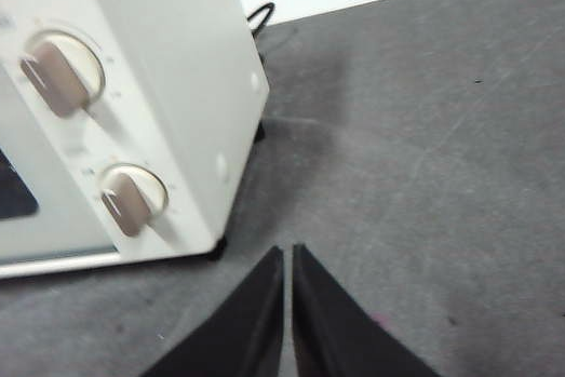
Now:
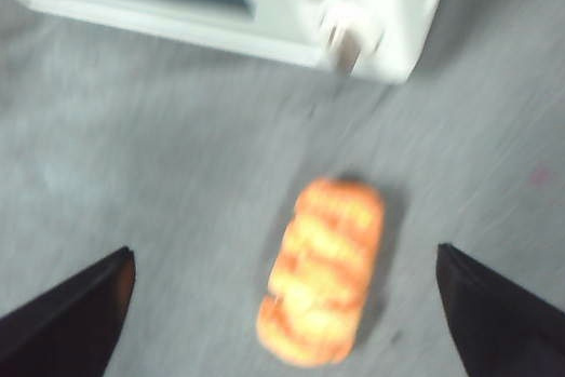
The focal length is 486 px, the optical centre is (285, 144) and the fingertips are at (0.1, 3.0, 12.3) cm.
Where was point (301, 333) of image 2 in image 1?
out of view
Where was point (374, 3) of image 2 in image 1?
[137, 138]
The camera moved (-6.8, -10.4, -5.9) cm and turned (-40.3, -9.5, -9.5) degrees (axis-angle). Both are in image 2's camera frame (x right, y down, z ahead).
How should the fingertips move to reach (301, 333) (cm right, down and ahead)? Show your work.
Match in image 1: out of view, so can't triangulate
Estimated depth ≈ 27.5 cm
Right of the camera = (x − centre x) × depth ÷ focal length = (301 − 285) × 27.5 ÷ 486 = 0.9 cm
Down from the camera = (y − centre y) × depth ÷ focal length = (333 − 144) × 27.5 ÷ 486 = 10.7 cm
From the fingertips = (right, down, depth) − fingertips = (0.9, 10.7, 27.5) − (0.1, 3.0, 12.3) = (0.8, 7.7, 15.2) cm
Between the fingers? no
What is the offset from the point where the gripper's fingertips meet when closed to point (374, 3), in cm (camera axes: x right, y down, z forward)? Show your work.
Match in image 1: (137, 138)
Lens distortion: small
With the camera's turn undone = (137, 138) rotated by (40.3, 9.5, 9.5) degrees = (229, -297)
Disparity in y = -297 − 3 = -300 px
Pixels from centre = -297 − 144 = -441 px
Depth = (focal length × move down − pixels from centre × move ahead) ÷ disparity = (486 × (-10.4) − (-441) × (-5.9)) ÷ (-300) = (-5054.4 − 2601.9) ÷ (-300) = -7656.3 ÷ (-300) = 25.5 cm
Right of the camera = (x − centre x) × depth ÷ focal length = (374 − 285) × 25.5 ÷ 486 = 4.7 cm
Down from the camera = (y − centre y) × depth ÷ focal length = (3 − 144) × 25.5 ÷ 486 = -7.4 cm
From the fingertips = (right, down, depth) − fingertips = (4.7, -7.4, 25.5) − (0.1, 3.0, 12.3) = (4.6, -10.4, 13.2) cm
Between the fingers? no
